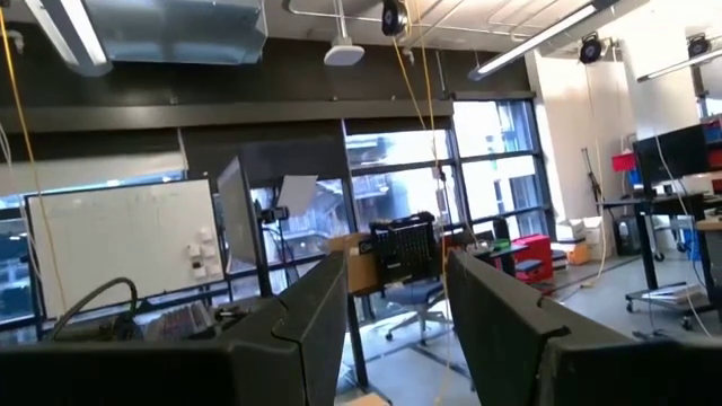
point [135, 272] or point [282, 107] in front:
point [135, 272]
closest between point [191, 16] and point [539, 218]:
point [191, 16]
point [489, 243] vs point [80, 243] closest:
point [80, 243]
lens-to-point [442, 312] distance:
365 cm
